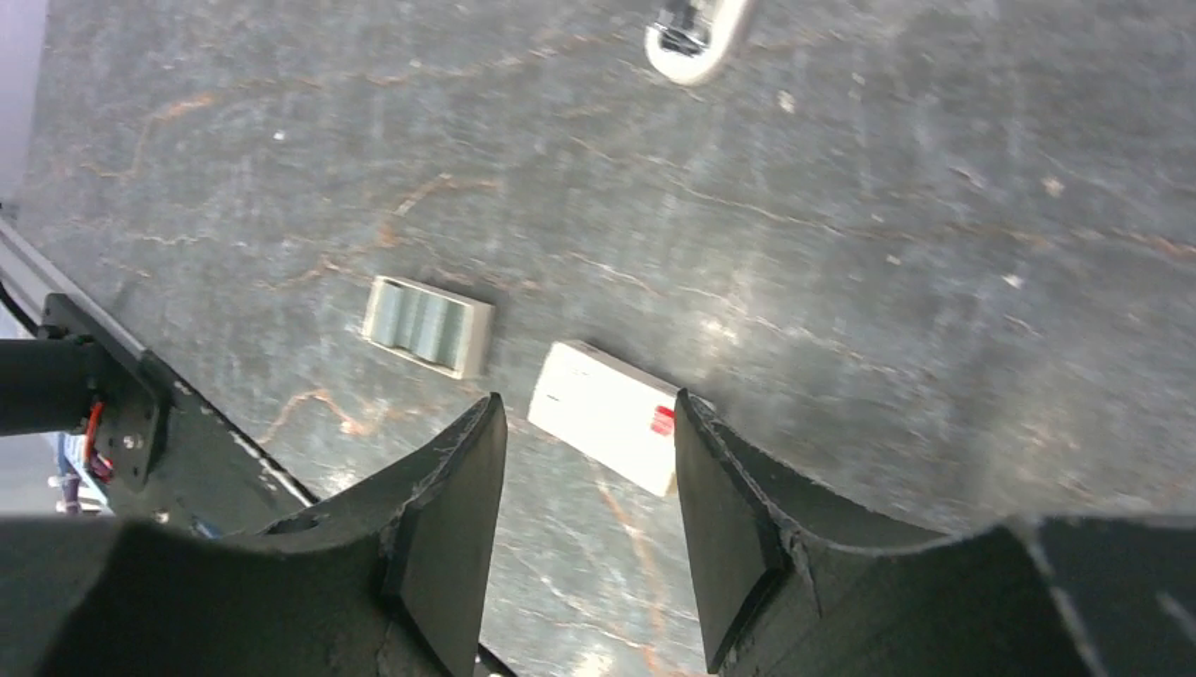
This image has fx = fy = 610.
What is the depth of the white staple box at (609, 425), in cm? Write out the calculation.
Physical span: about 3.3 cm
Edge pixels: (593, 459), (638, 368)
Span in the image = sqrt((638 - 593)^2 + (459 - 368)^2) = 102 px
Depth = focal length * physical span / span in the image = 610 * 3.3 / 102 = 19.7 cm
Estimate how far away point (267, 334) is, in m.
0.33
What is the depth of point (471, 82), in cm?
24.9
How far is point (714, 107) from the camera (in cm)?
19.4
